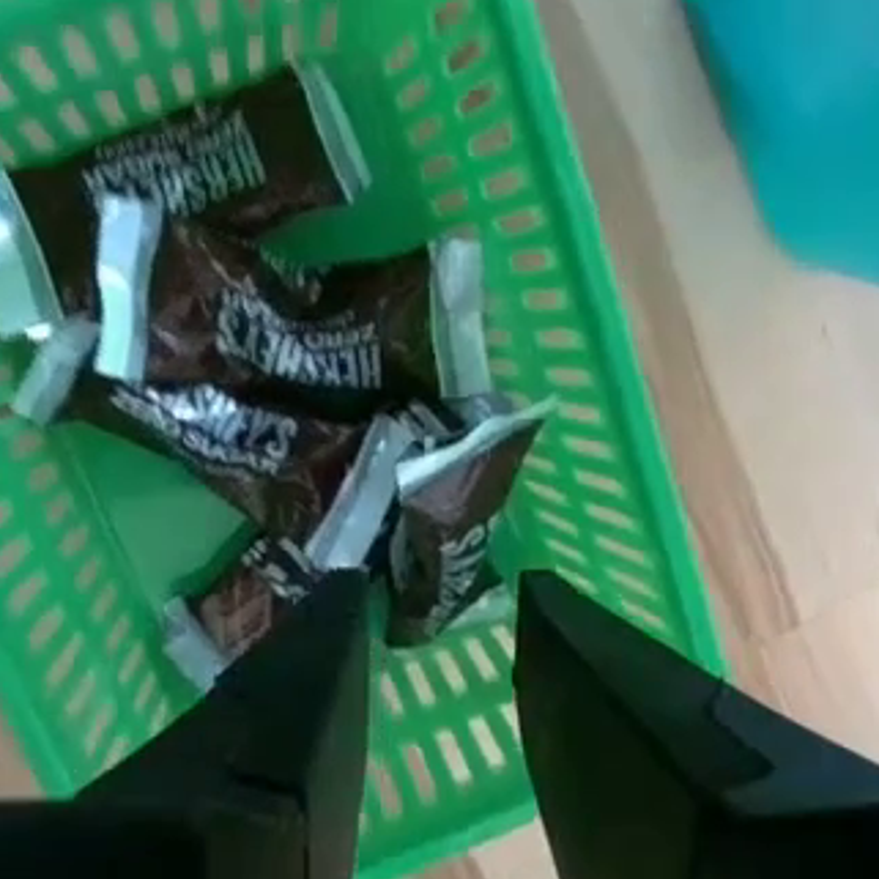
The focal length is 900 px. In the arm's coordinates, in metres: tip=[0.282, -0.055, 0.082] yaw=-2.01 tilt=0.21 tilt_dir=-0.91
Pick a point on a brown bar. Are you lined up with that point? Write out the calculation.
Brown bar: pixel (450, 516)
Spot straight below the gripper: (406, 511)
Offset right in the picture ≈ 0.007 m
Offset up in the picture ≈ -0.001 m
Picture right, in the arm's axes = (cos(yaw), sin(yaw)) = (cos(-2.01), sin(-2.01)) = (-0.425, -0.905)
Picture up, in the arm's axes = (-sin(yaw), cos(yaw)) = (0.905, -0.425)
Move = offset right × picture right + offset up × picture up = 0.007 × (-0.425, -0.905) + (-0.001) × (0.905, -0.425) = (-0.004, -0.006) m
New position = tip + move = (0.282, -0.055) + (-0.004, -0.006) = (0.278, -0.061) m
Length of the move = √((-0.004)² + (-0.006)²) = 0.007 m
Lined up (within 0.02 m)? 0.007 < 0.02, so yes
